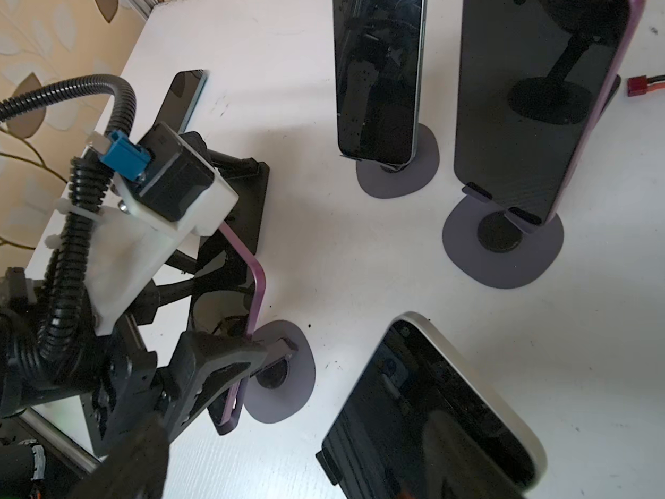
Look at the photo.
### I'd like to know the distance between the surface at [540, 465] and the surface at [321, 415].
211mm

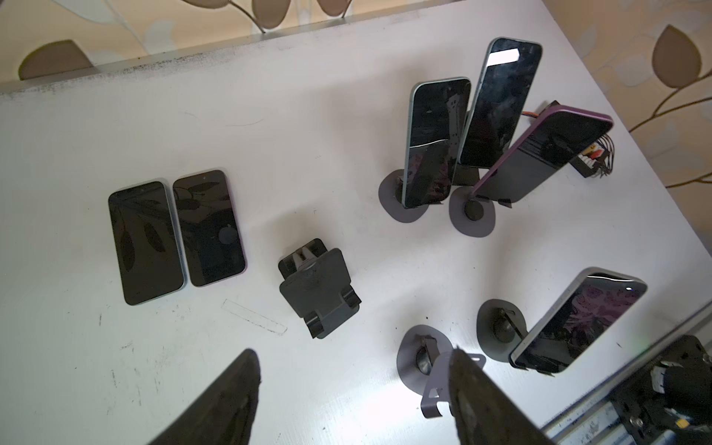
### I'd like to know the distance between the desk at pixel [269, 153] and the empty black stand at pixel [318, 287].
231mm

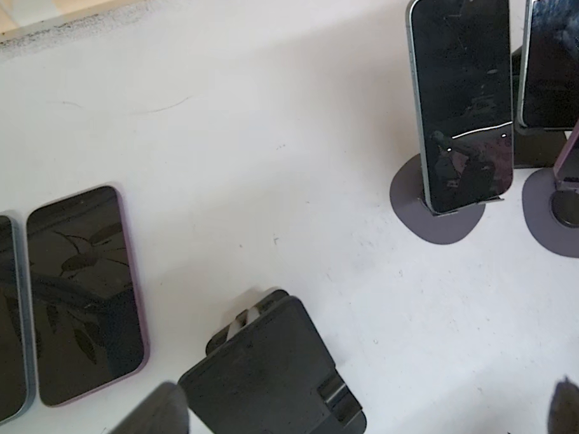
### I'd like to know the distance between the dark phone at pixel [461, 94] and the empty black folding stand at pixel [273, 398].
209mm

